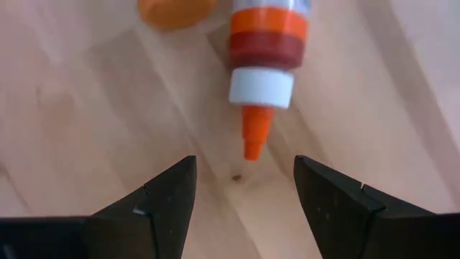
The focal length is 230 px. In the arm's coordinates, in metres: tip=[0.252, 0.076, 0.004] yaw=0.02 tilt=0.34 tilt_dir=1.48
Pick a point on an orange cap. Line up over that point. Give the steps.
Orange cap: at (257, 114)
Going straight down, the gripper lands at: (247, 162)
Gap right in the image ≈ 0.001 m
Gap up in the image ≈ 0.025 m
Image right, in the arm's axes = (cos(yaw), sin(yaw)) = (cos(0.02), sin(0.02)) = (1.000, 0.020)
Image up, in the arm's axes = (-sin(yaw), cos(yaw)) = (-0.020, 1.000)
Move = gap right * image right + gap up * image up = 0.001 * (1.000, 0.020) + 0.025 * (-0.020, 1.000) = (0.001, 0.025) m
Target = tip + move = (0.252, 0.076) + (0.001, 0.025) = (0.253, 0.101) m
Length of the move = sqrt(0.001^2 + 0.025^2) = 0.025 m
Lined up already (within 0.02 m)? 0.025 >= 0.02, so no
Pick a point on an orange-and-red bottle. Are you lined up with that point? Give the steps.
Orange-and-red bottle: at (269, 21)
Going straight down, the gripper lands at: (247, 162)
Gap right in the image ≈ 0.004 m
Gap up in the image ≈ 0.062 m
Image right, in the arm's axes = (cos(yaw), sin(yaw)) = (cos(0.02), sin(0.02)) = (1.000, 0.020)
Image up, in the arm's axes = (-sin(yaw), cos(yaw)) = (-0.020, 1.000)
Move = gap right * image right + gap up * image up = 0.004 * (1.000, 0.020) + 0.062 * (-0.020, 1.000) = (0.003, 0.062) m
Target = tip + move = (0.252, 0.076) + (0.003, 0.062) = (0.255, 0.138) m
Length of the move = sqrt(0.003^2 + 0.062^2) = 0.062 m
Lined up (within 0.02 m)? 0.062 >= 0.02, so no
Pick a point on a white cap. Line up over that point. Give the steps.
White cap: at (262, 85)
Going straight down, the gripper lands at: (247, 162)
Gap right in the image ≈ 0.003 m
Gap up in the image ≈ 0.037 m
Image right, in the arm's axes = (cos(yaw), sin(yaw)) = (cos(0.02), sin(0.02)) = (1.000, 0.020)
Image up, in the arm's axes = (-sin(yaw), cos(yaw)) = (-0.020, 1.000)
Move = gap right * image right + gap up * image up = 0.003 * (1.000, 0.020) + 0.037 * (-0.020, 1.000) = (0.002, 0.037) m
Target = tip + move = (0.252, 0.076) + (0.002, 0.037) = (0.254, 0.113) m
Length of the move = sqrt(0.002^2 + 0.037^2) = 0.037 m
Lined up already (within 0.02 m)? 0.037 >= 0.02, so no
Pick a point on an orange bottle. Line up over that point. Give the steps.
Orange bottle: at (169, 14)
Going straight down, the gripper lands at: (247, 162)
Gap right in the image ≈ -0.038 m
Gap up in the image ≈ 0.070 m
Image right, in the arm's axes = (cos(yaw), sin(yaw)) = (cos(0.02), sin(0.02)) = (1.000, 0.020)
Image up, in the arm's axes = (-sin(yaw), cos(yaw)) = (-0.020, 1.000)
Move = gap right * image right + gap up * image up = -0.038 * (1.000, 0.020) + 0.070 * (-0.020, 1.000) = (-0.039, 0.069) m
Target = tip + move = (0.252, 0.076) + (-0.039, 0.069) = (0.213, 0.145) m
Length of the move = sqrt((-0.039)^2 + 0.069^2) = 0.079 m
Lined up already (within 0.02 m)? 0.079 >= 0.02, so no
